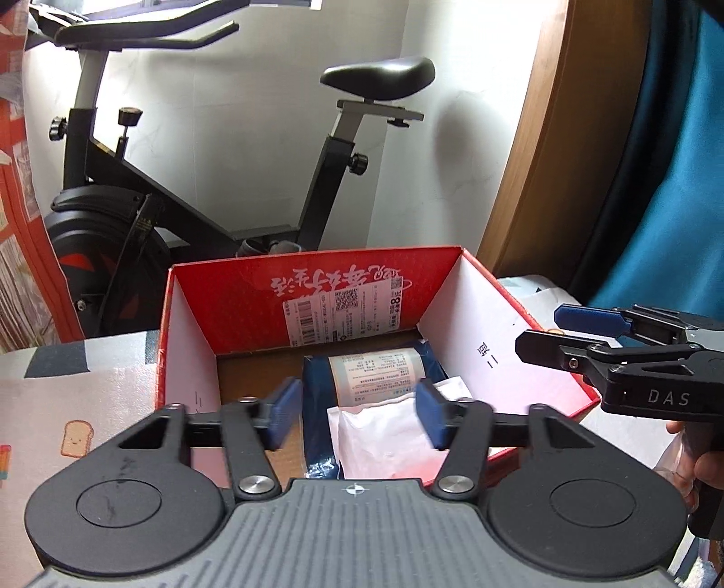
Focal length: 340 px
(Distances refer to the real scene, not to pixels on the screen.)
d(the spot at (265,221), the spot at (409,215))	18.1 inches
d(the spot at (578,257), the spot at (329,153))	26.2 inches
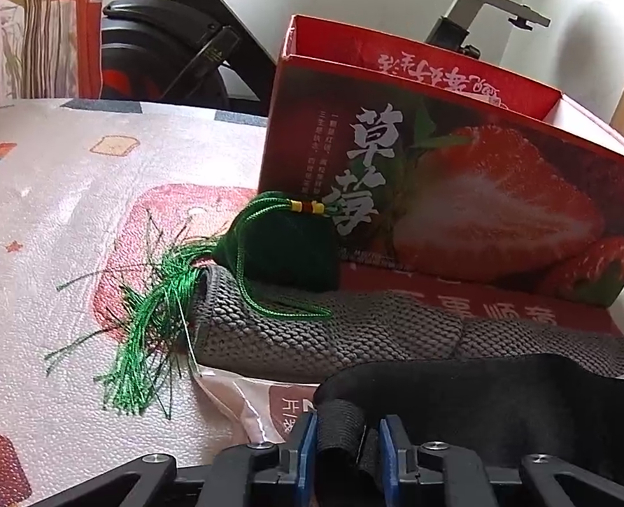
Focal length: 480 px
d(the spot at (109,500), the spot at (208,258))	9.1 inches
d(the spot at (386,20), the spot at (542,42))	15.3 inches
